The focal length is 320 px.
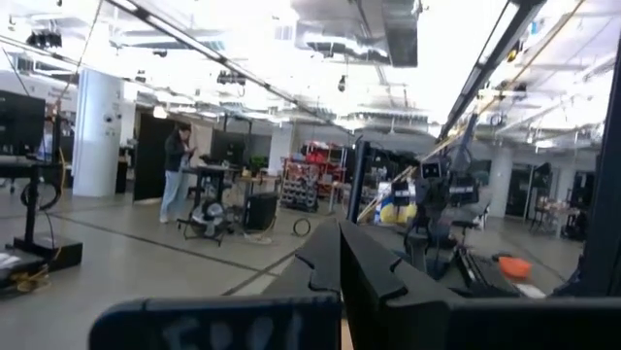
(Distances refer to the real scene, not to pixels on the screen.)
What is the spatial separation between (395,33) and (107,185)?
4720 millimetres

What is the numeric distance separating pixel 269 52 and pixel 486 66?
2.64m

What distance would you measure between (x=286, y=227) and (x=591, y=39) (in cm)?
411.1

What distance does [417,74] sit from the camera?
433.1 cm

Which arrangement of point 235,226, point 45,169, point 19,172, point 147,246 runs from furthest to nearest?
point 235,226
point 147,246
point 45,169
point 19,172

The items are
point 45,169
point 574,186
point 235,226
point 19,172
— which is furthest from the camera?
point 574,186

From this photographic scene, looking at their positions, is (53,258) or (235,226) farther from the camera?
(235,226)

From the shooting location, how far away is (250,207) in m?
4.27

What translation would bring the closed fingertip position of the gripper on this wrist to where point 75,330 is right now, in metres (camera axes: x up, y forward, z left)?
(-0.900, 1.769, 1.450)

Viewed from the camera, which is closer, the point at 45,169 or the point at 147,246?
the point at 45,169

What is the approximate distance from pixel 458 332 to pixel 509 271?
4.725 feet

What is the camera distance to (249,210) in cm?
426.8

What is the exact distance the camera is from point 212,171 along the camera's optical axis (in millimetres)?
4475

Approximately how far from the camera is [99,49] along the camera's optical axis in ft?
15.14

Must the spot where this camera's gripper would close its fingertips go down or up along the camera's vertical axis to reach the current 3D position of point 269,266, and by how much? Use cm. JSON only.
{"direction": "down", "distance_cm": 83.0}

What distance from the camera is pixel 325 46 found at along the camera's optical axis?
3.74m

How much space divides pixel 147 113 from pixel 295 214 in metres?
2.94

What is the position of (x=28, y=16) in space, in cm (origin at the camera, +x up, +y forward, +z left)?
(212.1, 409.4, 373.7)

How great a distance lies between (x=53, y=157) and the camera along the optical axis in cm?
288.8

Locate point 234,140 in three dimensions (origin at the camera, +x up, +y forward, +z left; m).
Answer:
(0.613, 5.159, 1.295)

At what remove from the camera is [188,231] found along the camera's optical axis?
12.281 feet

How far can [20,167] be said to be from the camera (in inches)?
94.99

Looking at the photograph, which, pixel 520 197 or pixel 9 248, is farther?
pixel 520 197

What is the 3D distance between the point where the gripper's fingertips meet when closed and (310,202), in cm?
505.5

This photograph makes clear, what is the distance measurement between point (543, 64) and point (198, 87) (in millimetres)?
4966

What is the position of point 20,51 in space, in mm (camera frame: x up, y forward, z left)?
(1865, 4589, 4308)

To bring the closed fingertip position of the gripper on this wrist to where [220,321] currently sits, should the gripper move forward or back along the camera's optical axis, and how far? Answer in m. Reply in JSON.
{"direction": "back", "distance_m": 0.074}
